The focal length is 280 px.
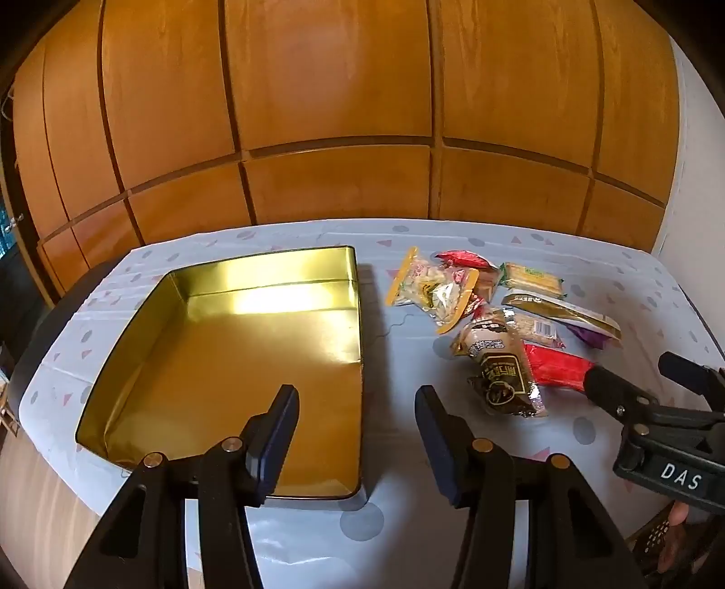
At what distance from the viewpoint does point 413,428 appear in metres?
0.208

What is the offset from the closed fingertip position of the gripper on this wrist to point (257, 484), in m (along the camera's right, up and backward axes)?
(-0.028, -0.013, 0.066)

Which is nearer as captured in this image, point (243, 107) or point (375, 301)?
point (375, 301)

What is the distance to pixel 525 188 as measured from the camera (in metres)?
0.456

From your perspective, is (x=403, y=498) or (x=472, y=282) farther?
(x=472, y=282)

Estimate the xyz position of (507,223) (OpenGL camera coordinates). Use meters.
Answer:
(0.324, 0.197, -0.514)

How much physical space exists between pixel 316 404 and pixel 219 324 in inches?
6.69

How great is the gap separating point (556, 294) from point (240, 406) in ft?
1.333

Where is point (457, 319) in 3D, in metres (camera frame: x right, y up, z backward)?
(0.104, -0.005, -0.275)

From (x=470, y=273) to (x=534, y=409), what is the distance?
15.3 centimetres

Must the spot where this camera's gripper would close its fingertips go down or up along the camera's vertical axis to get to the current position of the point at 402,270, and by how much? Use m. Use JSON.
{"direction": "up", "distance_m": 0.087}

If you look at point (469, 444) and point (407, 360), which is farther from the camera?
point (407, 360)

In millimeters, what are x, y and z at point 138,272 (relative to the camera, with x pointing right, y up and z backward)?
(-466, 91, -454)

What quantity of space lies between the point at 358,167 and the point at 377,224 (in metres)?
0.117

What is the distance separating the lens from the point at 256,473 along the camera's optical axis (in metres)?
0.067

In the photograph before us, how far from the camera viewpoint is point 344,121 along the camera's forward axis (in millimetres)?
411

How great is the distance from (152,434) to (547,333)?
1.392 feet

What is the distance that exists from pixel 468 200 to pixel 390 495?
1.723ft

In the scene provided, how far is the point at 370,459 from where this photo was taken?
191 millimetres

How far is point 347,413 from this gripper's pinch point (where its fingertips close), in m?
0.102

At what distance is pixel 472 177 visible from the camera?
18.20 inches

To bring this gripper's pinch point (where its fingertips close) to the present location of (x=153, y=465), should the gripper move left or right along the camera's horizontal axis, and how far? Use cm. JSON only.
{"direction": "left", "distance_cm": 6.1}

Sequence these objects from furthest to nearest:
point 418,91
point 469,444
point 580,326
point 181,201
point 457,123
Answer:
point 181,201 > point 457,123 > point 418,91 > point 580,326 > point 469,444

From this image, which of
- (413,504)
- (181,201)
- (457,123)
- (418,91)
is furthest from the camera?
(181,201)

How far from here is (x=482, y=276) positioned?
320 mm

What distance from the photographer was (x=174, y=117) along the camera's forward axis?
1.234ft

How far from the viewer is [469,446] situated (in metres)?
0.075
